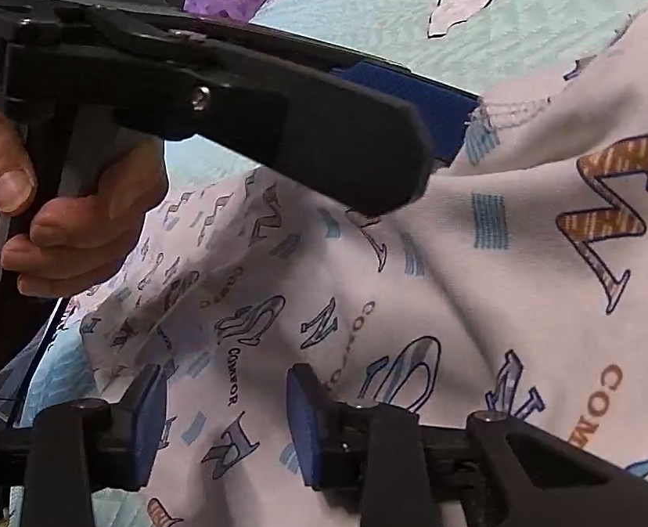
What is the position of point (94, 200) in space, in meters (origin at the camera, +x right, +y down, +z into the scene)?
(-0.079, -0.022, 0.189)

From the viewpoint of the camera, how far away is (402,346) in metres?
0.168

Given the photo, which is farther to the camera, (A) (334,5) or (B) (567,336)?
(A) (334,5)

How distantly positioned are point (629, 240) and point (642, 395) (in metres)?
0.040

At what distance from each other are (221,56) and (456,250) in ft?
0.279

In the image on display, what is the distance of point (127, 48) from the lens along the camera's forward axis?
0.131m

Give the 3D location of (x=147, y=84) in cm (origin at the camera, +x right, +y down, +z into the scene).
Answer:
(-4.2, -4.3, 13.1)

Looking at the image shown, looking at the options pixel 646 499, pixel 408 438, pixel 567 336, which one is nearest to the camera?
pixel 646 499

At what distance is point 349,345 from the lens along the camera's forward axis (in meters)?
0.185

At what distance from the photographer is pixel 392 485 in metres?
0.074

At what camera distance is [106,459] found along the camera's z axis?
0.091m

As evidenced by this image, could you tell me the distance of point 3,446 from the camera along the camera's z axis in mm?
82

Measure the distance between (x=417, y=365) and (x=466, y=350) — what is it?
0.016 m

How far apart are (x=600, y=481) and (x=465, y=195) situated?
11.3cm

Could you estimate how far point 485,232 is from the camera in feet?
0.531

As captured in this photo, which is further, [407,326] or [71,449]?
[407,326]

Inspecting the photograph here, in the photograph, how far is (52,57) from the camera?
0.124 meters

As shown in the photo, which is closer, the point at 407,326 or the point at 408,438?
the point at 408,438

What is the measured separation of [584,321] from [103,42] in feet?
0.446

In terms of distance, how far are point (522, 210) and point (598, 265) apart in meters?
0.032

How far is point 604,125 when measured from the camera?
0.477 ft

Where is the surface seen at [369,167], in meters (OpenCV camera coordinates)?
(0.010, -0.020, 0.120)

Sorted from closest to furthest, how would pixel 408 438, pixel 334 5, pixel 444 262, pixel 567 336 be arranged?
pixel 408 438, pixel 567 336, pixel 444 262, pixel 334 5
